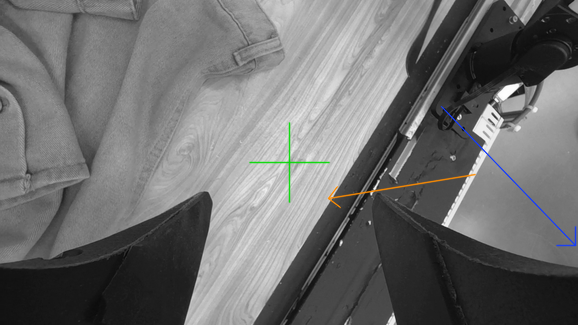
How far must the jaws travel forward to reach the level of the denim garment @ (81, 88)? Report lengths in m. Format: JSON {"value_m": 0.128}
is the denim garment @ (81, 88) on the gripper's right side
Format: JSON {"value": false}
